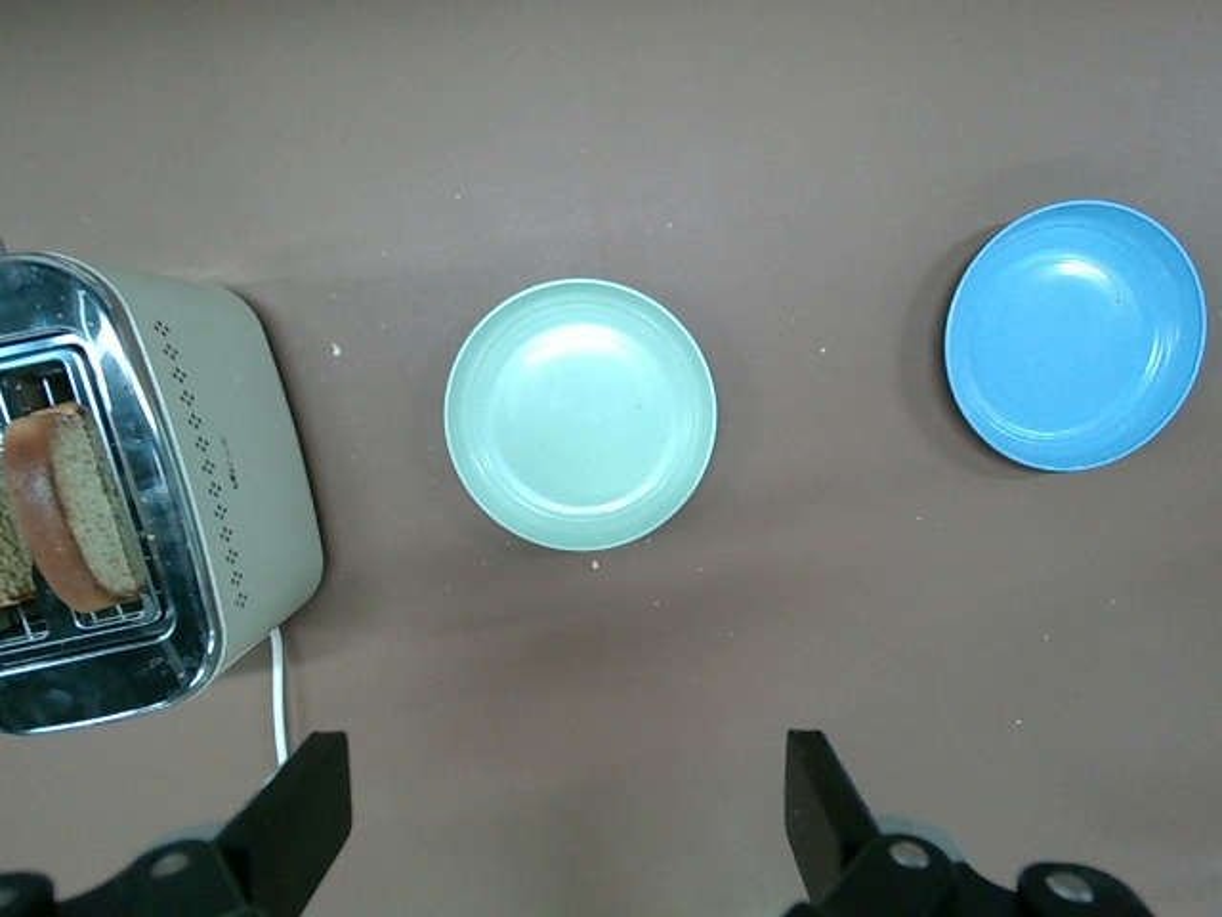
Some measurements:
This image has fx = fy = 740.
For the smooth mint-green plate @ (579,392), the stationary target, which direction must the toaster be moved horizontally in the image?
Right.
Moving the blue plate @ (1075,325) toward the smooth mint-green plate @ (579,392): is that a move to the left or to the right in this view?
Left.
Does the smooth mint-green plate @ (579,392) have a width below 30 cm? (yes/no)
Yes.
